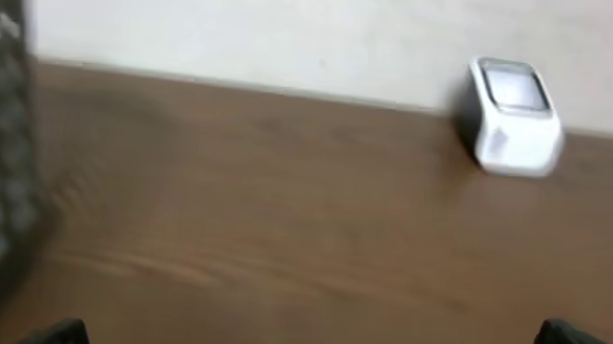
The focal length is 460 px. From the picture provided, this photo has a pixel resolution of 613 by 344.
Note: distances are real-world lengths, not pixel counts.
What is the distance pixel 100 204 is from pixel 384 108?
0.380 m

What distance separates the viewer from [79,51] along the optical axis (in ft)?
1.969

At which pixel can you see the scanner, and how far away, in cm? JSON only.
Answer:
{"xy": [514, 118], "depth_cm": 48.1}

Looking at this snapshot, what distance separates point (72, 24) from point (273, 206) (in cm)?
39.2

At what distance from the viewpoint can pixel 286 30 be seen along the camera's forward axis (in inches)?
22.74

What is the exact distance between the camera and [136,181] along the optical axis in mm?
406

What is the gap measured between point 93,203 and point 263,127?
0.688ft

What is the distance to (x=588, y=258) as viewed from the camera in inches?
15.55

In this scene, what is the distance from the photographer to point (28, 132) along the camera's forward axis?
25.7cm

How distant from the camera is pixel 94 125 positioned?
18.89 inches

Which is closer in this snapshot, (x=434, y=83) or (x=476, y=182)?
(x=476, y=182)

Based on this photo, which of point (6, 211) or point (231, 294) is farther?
point (231, 294)

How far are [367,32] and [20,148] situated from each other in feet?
1.423

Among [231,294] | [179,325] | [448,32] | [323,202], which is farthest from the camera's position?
[448,32]

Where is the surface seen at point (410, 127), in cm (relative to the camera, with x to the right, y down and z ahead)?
(13.1, -5.5, 57.2)

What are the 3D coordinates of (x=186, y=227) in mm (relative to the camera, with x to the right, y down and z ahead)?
(-96, 44, 364)

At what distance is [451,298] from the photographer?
33.3 centimetres

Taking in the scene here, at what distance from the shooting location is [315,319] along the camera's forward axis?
302 mm
